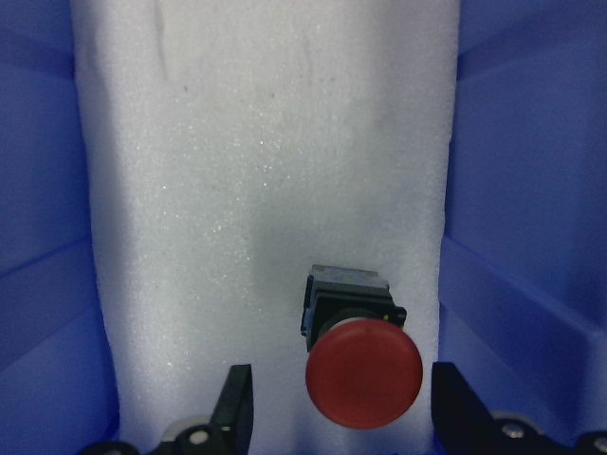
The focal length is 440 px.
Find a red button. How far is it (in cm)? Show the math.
Pixel: (363, 372)
Endpoints: (306, 374), (422, 374)
Span in the image = 422 − 306 = 116 px
Physical span ≈ 3.7 cm
Depth = focal length × physical span ÷ span in the image = 440 × 3.7 ÷ 116 = 14.0 cm
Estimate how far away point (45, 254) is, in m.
0.175
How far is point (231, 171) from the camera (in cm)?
20.3
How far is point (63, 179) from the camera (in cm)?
18.8
